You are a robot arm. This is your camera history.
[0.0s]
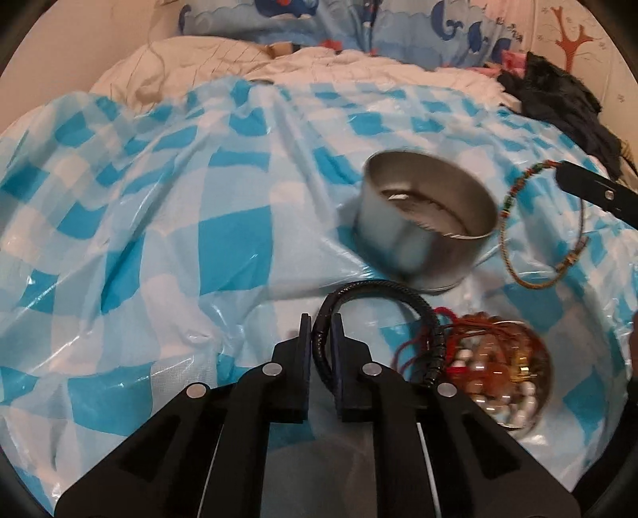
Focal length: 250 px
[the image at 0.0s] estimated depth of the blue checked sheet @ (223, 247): 15.8 centimetres
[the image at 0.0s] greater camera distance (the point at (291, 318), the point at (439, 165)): the point at (439, 165)
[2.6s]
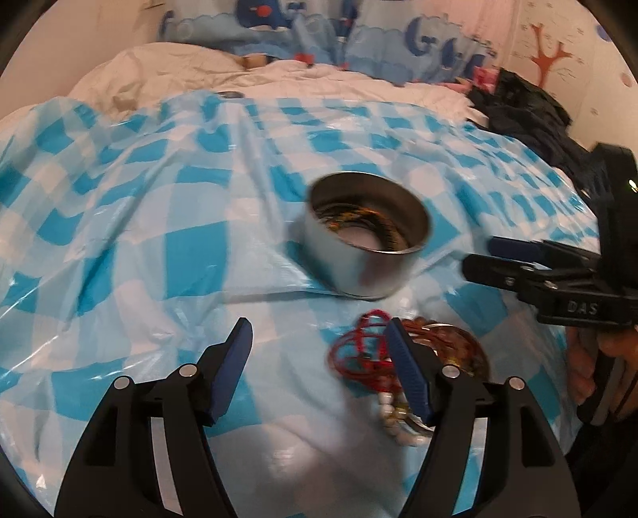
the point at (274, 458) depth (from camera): 9.0 centimetres
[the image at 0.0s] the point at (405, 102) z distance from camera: 35.4 centimetres
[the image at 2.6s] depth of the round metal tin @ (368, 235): 21.7 centimetres
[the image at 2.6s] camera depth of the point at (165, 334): 12.4 centimetres
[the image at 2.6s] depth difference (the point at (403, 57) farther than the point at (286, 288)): 55.8 centimetres
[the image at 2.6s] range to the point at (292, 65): 70.2 centimetres
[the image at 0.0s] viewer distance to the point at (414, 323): 13.9 centimetres
